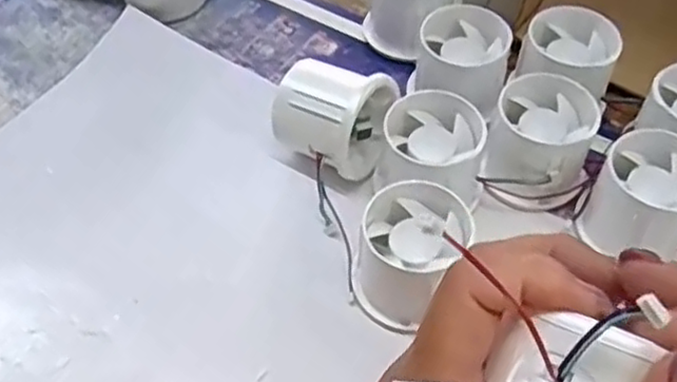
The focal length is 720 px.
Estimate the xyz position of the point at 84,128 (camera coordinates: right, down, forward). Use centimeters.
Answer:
(-13.8, -3.4, 39.5)

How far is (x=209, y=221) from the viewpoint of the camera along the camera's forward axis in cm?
37.8

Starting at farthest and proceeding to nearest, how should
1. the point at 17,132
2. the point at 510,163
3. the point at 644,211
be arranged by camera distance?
the point at 17,132
the point at 510,163
the point at 644,211

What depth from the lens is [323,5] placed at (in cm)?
49.7

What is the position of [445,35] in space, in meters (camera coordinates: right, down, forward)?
(0.062, -0.091, 0.422)

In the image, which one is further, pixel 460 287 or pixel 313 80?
pixel 313 80

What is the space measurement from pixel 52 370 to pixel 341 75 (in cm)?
20.3

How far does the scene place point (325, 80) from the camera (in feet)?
1.233

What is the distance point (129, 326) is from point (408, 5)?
0.238m

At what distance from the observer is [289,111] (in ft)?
1.262

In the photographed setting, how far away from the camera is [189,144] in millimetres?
384

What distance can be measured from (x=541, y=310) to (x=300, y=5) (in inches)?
13.68

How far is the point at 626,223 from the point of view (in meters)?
0.345

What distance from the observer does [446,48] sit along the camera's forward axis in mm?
417

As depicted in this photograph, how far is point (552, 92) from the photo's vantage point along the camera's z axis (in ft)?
1.274

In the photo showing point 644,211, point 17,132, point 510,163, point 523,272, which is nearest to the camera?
point 523,272

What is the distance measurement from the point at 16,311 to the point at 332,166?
0.578ft

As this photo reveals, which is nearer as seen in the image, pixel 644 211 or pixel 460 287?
pixel 460 287

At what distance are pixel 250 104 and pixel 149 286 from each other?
109 mm

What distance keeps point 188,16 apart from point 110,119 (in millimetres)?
129

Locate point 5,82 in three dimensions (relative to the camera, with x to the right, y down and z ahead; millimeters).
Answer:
(-211, -69, 460)

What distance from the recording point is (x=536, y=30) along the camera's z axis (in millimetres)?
420

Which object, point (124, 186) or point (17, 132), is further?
point (17, 132)
